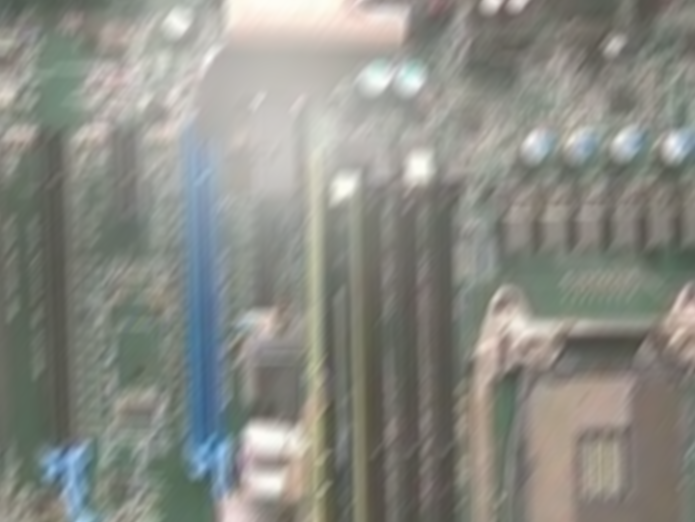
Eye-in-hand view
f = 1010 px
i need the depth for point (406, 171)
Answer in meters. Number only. 0.280
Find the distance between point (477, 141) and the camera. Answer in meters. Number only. 0.298
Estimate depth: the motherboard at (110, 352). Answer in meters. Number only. 0.280
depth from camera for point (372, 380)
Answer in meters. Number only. 0.290
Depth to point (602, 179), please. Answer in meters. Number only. 0.305
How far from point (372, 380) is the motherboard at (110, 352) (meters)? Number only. 0.075
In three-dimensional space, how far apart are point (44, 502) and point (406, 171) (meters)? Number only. 0.138
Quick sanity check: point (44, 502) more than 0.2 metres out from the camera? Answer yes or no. Yes
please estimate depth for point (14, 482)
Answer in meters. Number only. 0.275
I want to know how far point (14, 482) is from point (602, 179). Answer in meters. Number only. 0.191
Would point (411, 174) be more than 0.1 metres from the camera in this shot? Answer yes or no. Yes
